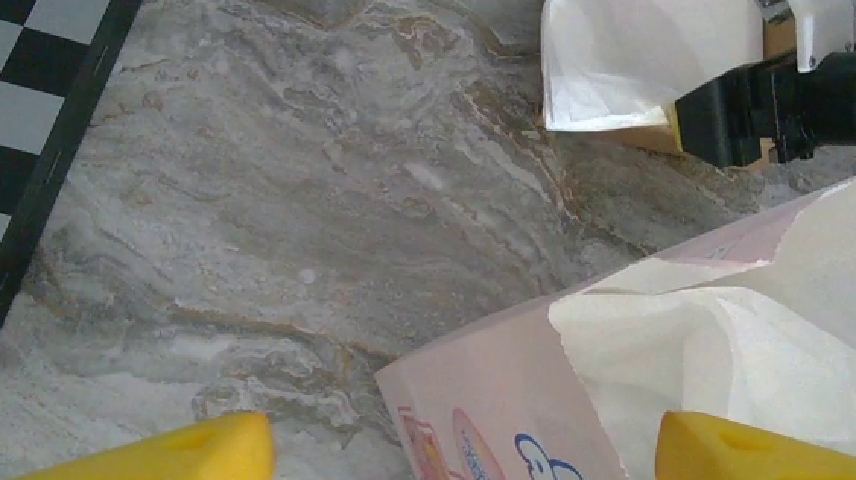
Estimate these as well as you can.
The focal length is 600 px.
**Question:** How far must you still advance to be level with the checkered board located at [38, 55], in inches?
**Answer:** 12.2 in in the pointing direction.

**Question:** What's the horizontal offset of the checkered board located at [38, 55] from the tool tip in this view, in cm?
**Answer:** Just about 26.8 cm left.

